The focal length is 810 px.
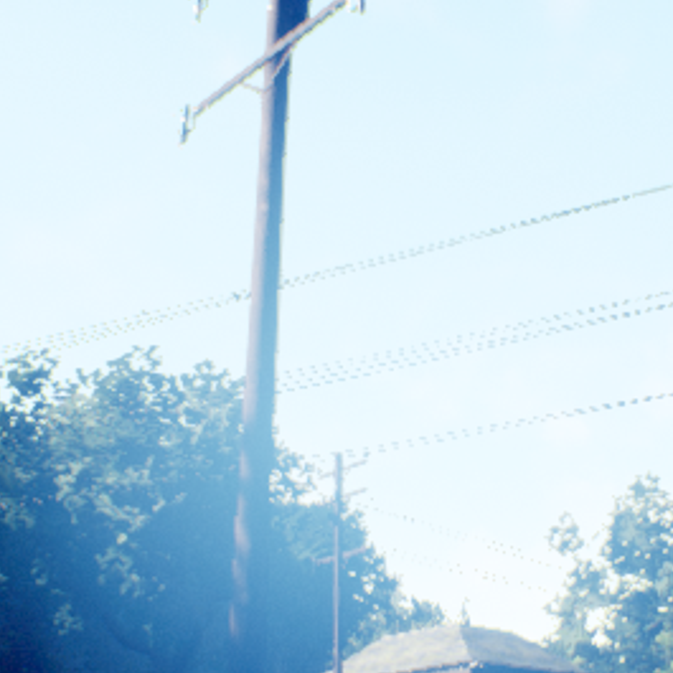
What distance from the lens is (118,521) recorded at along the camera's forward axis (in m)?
61.8

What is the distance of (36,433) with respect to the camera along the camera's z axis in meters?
78.3

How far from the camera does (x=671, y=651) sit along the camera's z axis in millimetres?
72280

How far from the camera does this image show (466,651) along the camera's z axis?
1378 inches

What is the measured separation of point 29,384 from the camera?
256 ft

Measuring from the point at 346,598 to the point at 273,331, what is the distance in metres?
56.9

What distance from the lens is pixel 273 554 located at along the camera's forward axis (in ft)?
193

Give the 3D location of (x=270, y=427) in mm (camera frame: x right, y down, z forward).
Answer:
(-439, 692, 5885)

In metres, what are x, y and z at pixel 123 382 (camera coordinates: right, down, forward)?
(-16.56, 4.13, 67.48)

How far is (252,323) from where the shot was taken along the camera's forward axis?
6.28 metres

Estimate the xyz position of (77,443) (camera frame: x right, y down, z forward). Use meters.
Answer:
(-20.26, 9.03, 67.83)

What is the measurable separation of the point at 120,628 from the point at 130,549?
32.8 ft

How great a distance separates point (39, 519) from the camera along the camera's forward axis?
6399 centimetres

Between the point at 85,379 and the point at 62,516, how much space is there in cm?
1097

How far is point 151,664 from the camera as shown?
7317cm
